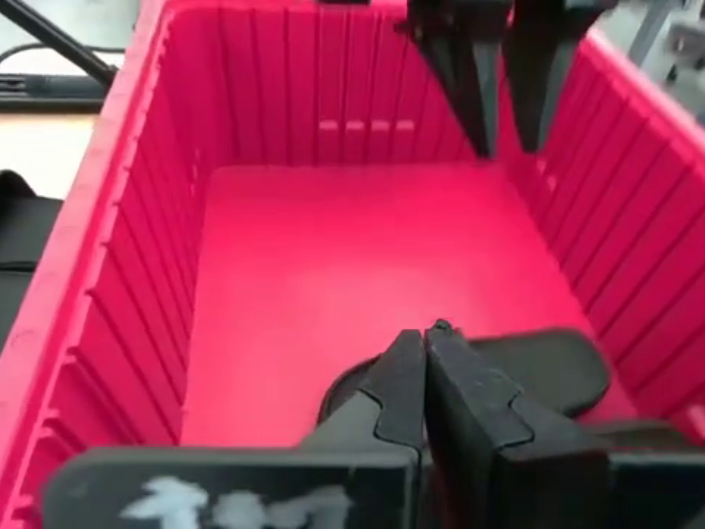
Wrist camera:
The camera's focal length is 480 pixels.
With the surface at <127, 109> set to zero depth, the surface at <622, 100> sits at 91 mm.
The z-distance from the camera to the surface at <9, 404> is 184 mm.
Relative to the camera, the surface at <22, 196> sits at a depth of 499 mm.
In this photo, of the surface at <419, 238> and the surface at <150, 127>, the one closer to the camera is the surface at <150, 127>.
